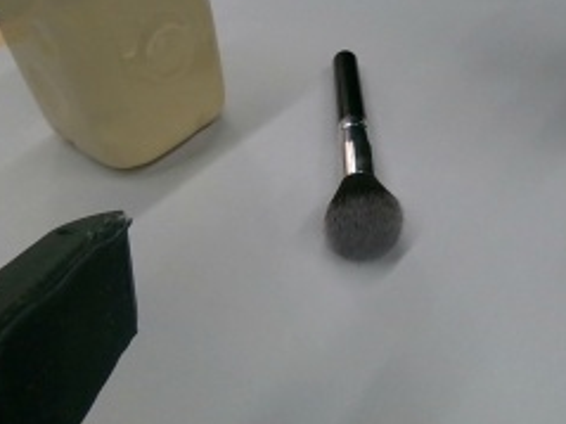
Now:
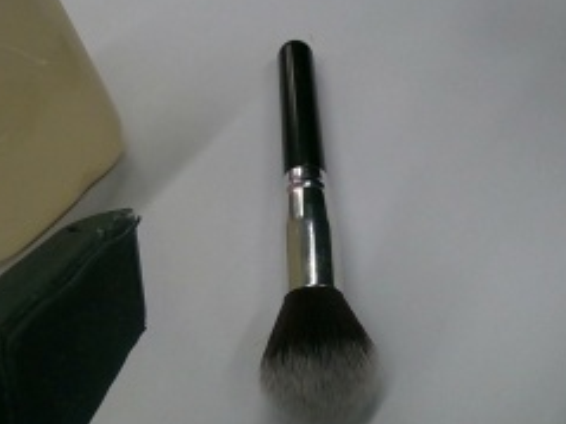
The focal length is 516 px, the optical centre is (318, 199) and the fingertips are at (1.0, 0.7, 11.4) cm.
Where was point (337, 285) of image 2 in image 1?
[376, 179]
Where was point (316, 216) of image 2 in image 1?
[359, 138]
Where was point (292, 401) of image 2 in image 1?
[348, 226]
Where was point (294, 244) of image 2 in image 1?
[346, 153]
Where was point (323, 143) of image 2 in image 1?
[365, 108]
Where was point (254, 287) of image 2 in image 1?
[316, 186]
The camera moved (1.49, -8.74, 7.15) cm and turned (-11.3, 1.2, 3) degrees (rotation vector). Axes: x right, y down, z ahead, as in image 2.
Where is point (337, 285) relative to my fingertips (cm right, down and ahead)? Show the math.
In image 1: (376, 179)
Lens distortion: small
Without the rotation = (376, 179) rotated by (11.3, -1.2, -3) degrees = (363, 72)
Shift in y = 72 − 285 = -213 px
Pixels from centre = 72 − 199 = -127 px
Depth = (focal length × move down − pixels from centre × move ahead) / shift = (516 × (-8.74) − (-127) × 7.15) / (-213) = (-4509.84 − (-908.05)) / (-213) = -3601.79 / (-213) = 16.9 cm
Right of the camera = (x − centre x) × depth / focal length = (337 − 318) × 16.9 / 516 = 0.6 cm
Down from the camera = (y − centre y) × depth / focal length = (285 − 199) × 16.9 / 516 = 2.8 cm
From the fingertips = (right, down, depth) − fingertips = (0.6, 2.8, 16.9) − (1.0, 0.7, 11.4) = (-0.4, 2.1, 5.5) cm
Between the fingers? no
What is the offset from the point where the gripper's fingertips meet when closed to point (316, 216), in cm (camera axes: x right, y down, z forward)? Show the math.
In image 1: (359, 138)
Lens distortion: small
Without the rotation = (359, 138) rotated by (11.3, -1.2, -3) degrees = (344, 29)
Shift in y = 29 − 216 = -187 px
Pixels from centre = 29 − 199 = -170 px
Depth = (focal length × move down − pixels from centre × move ahead) / shift = (516 × (-8.74) − (-170) × 7.15) / (-187) = (-4509.84 − (-1215.5)) / (-187) = -3294.34 / (-187) = 17.6 cm
Right of the camera = (x − centre x) × depth / focal length = (316 − 318) × 17.6 / 516 = -0.1 cm
Down from the camera = (y − centre y) × depth / focal length = (216 − 199) × 17.6 / 516 = 0.6 cm
From the fingertips = (right, down, depth) − fingertips = (-0.1, 0.6, 17.6) − (1.0, 0.7, 11.4) = (-1.1, -0.1, 6.2) cm
Between the fingers? no
